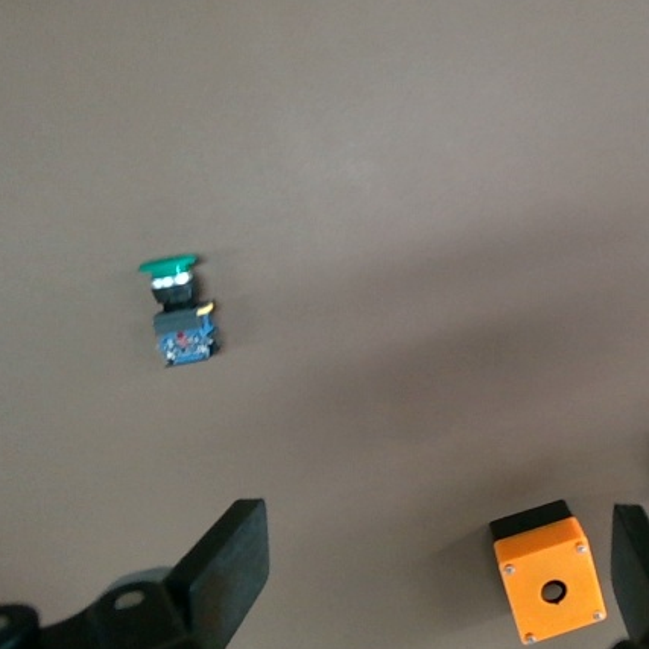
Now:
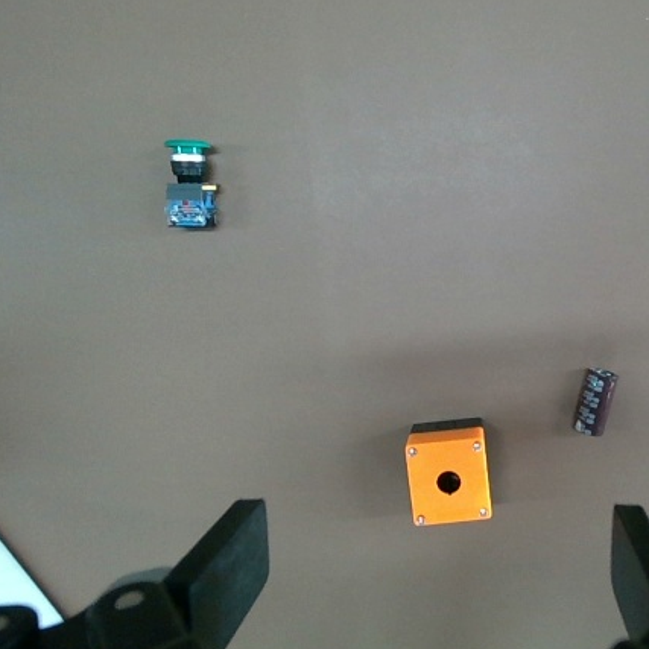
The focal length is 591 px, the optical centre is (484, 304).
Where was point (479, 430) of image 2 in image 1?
[574, 524]
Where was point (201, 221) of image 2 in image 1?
[203, 351]
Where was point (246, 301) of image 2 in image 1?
[274, 427]
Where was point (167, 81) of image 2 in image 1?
[124, 186]
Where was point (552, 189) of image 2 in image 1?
[606, 233]
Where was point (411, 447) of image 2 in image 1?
[506, 564]
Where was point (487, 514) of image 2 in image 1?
[601, 615]
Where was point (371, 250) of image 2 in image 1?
[410, 341]
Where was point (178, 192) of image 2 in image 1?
[168, 323]
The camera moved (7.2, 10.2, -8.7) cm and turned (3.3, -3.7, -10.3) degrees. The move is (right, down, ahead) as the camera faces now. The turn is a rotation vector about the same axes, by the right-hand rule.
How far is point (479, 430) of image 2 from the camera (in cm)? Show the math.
Match in image 1: (574, 524)
Lens distortion: small
With the camera's turn undone = (574, 524) rotated by (-3.3, 3.7, 10.3) degrees = (570, 583)
Shift in y = 583 - 430 = 153 px
Pixels from centre = 583 - 304 = 279 px
Depth = (focal length * move down - pixels from centre * move ahead) / shift = (591 * 10.2 - 279 * (-8.7)) / 153 = (6028.2 - (-2427.3)) / 153 = 8455.5 / 153 = 55.3 cm
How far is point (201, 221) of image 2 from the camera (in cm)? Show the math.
Match in image 1: (203, 351)
Lens distortion: small
With the camera's turn undone = (203, 351) rotated by (-3.3, 3.7, 10.3) degrees = (241, 337)
Shift in y = 337 - 221 = 116 px
Pixels from centre = 337 - 304 = 33 px
Depth = (focal length * move down - pixels from centre * move ahead) / shift = (591 * 10.2 - 33 * (-8.7)) / 116 = (6028.2 - (-287.1)) / 116 = 6315.3 / 116 = 54.4 cm
